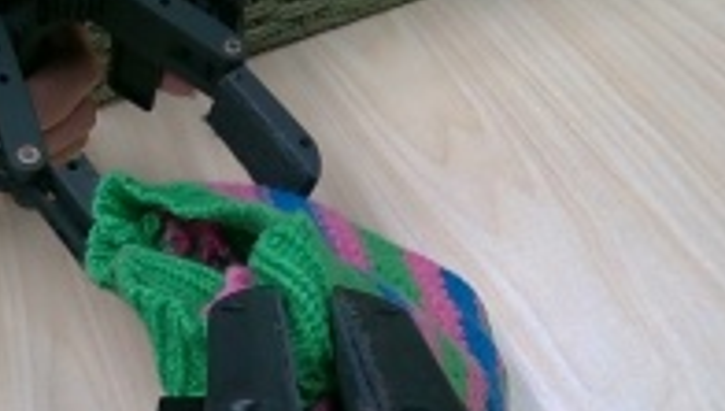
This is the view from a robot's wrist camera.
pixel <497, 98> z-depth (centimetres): 36.3
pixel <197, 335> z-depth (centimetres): 13.7
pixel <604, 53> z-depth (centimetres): 37.8
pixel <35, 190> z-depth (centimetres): 20.0
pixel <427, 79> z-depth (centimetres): 37.5
